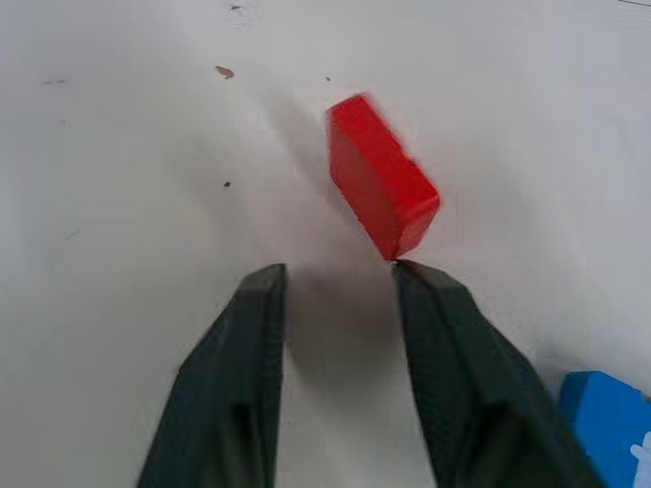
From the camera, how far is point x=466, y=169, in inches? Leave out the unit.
4.8
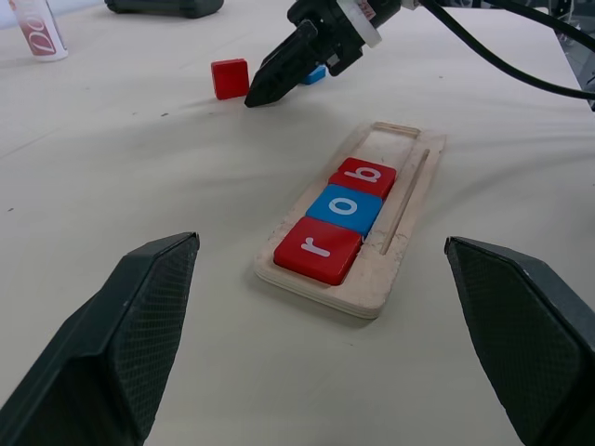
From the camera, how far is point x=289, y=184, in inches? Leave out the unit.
9.5
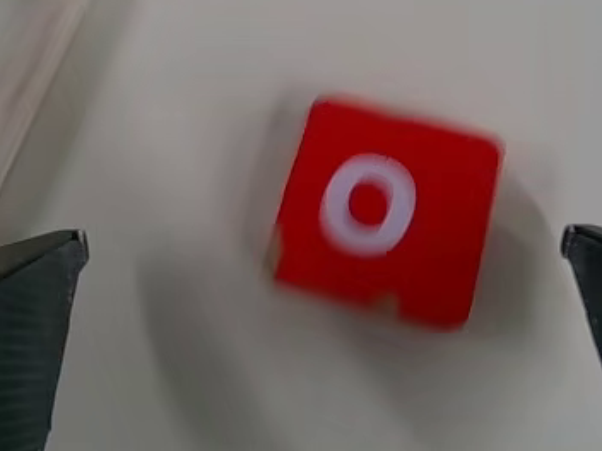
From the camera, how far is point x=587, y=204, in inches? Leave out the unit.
4.9
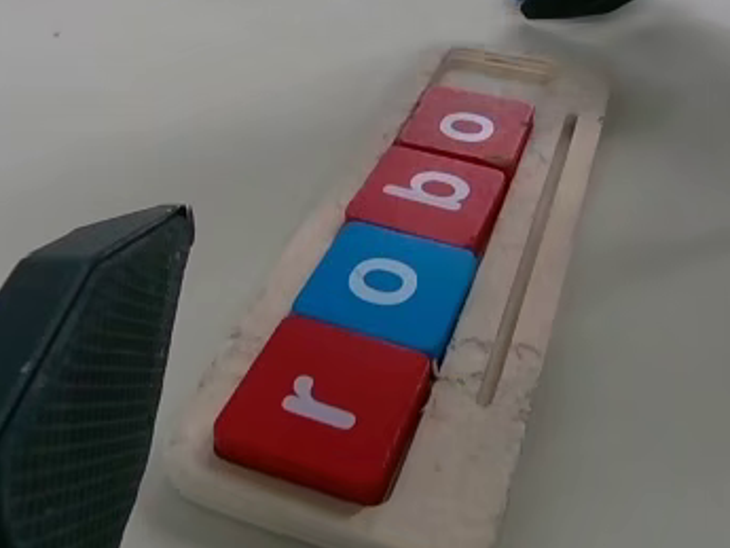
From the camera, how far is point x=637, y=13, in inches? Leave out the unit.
12.2
